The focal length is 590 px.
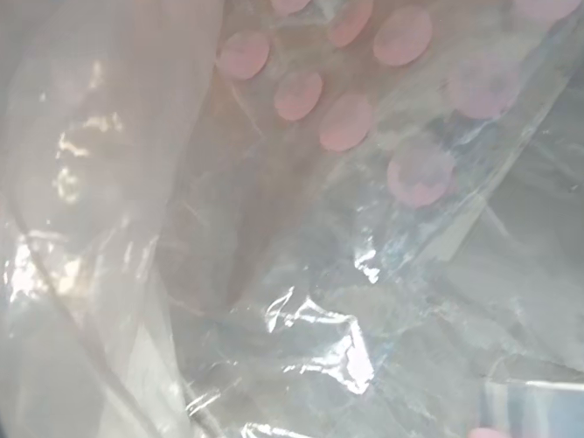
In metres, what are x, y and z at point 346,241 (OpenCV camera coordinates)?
(0.024, 0.010, 0.268)

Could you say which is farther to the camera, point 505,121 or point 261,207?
point 261,207

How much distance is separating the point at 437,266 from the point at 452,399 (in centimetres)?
5.1

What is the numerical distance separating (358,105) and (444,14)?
0.051m

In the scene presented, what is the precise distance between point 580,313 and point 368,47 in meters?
0.140

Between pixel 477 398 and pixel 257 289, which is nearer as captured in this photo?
pixel 477 398

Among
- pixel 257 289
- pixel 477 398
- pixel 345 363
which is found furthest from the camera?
pixel 257 289

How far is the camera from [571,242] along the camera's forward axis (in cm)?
23.8

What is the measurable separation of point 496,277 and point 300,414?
100 mm

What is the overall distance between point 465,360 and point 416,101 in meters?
0.105

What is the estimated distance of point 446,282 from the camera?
0.251 metres

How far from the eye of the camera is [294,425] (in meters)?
0.260

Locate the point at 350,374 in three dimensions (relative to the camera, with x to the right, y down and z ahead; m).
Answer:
(0.024, 0.063, 0.257)

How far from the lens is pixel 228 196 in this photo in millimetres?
294

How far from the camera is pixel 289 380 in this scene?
265mm

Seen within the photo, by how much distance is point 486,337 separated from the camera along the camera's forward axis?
24.1cm

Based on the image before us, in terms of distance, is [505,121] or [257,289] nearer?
[505,121]

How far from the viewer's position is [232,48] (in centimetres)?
30.8

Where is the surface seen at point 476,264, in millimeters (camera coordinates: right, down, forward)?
(75, 18, 248)

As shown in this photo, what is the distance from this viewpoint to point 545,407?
0.227 metres

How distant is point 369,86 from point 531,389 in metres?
0.138

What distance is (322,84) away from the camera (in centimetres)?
28.8

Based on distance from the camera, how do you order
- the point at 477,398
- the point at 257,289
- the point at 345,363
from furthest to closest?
the point at 257,289 > the point at 345,363 > the point at 477,398
